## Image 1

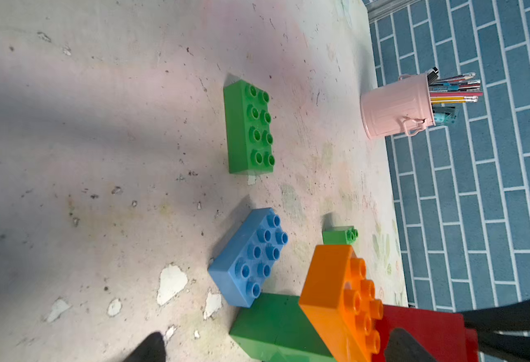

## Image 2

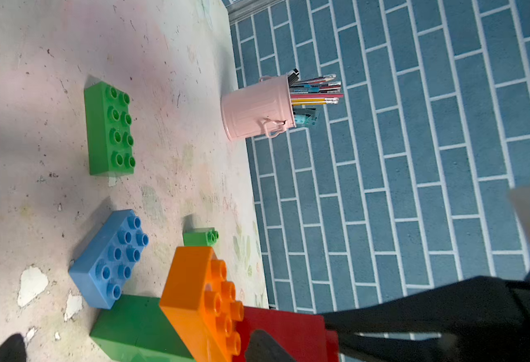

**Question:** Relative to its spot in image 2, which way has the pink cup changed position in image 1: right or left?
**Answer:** right

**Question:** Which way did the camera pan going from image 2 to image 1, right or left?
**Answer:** left

